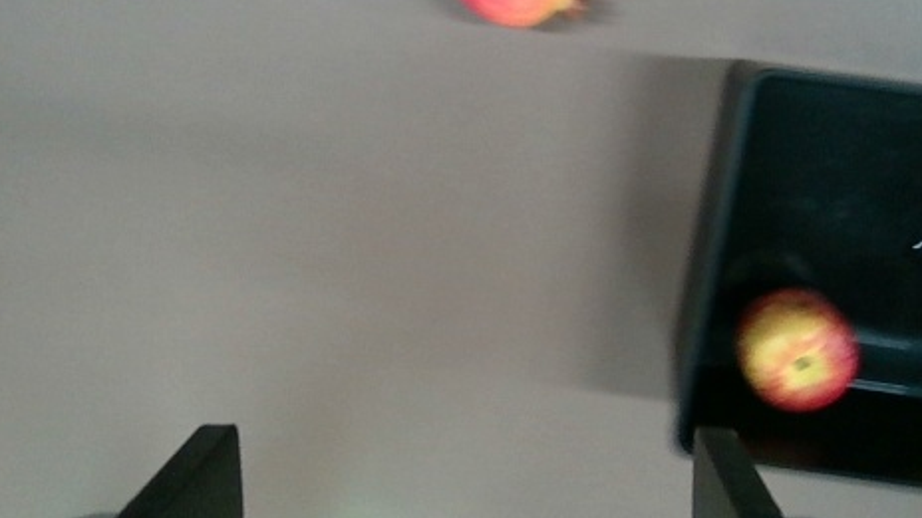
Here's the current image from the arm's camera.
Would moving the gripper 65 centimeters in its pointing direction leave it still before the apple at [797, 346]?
Nope.
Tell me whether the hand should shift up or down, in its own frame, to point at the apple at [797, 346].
Down.
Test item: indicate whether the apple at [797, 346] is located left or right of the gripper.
Right.
